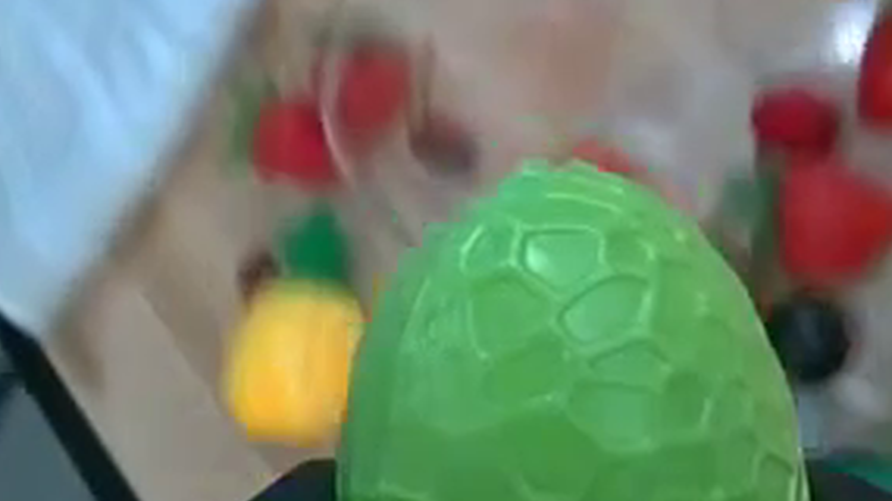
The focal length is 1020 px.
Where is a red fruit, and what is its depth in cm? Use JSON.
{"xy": [843, 211], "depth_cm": 25.5}
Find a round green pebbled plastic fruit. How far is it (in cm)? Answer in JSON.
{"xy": [571, 458], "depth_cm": 8.1}
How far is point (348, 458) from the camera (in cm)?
9.3
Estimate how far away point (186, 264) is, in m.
0.410
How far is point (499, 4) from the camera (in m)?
0.337
